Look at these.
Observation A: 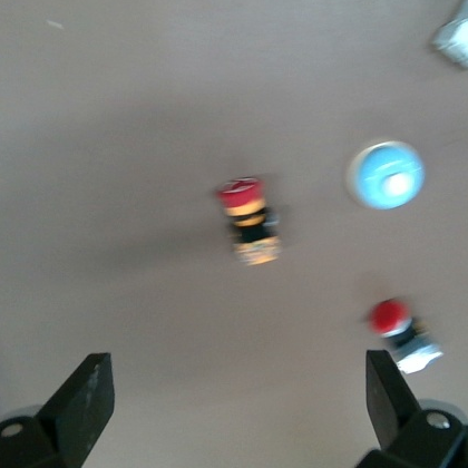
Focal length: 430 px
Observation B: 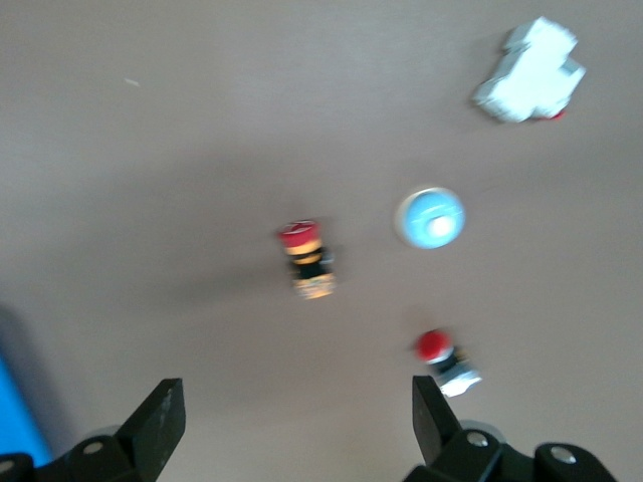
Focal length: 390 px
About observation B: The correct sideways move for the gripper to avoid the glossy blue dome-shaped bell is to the left.
